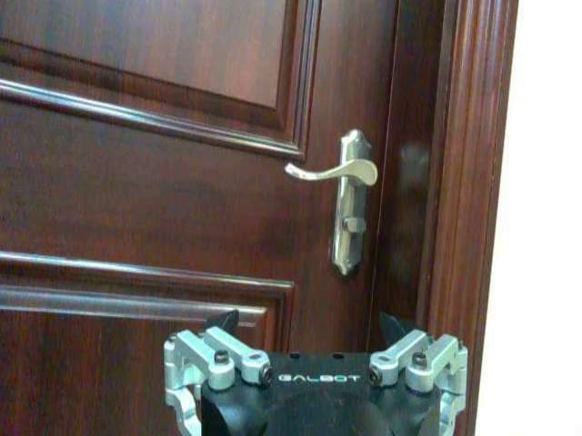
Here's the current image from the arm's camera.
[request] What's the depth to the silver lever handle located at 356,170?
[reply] Roughly 36.6 centimeters
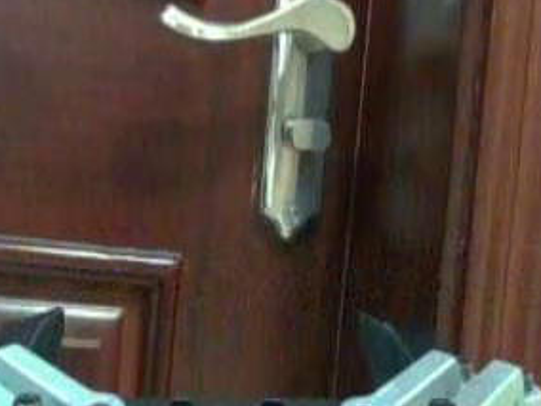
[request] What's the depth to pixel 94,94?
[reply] Roughly 37.1 centimeters
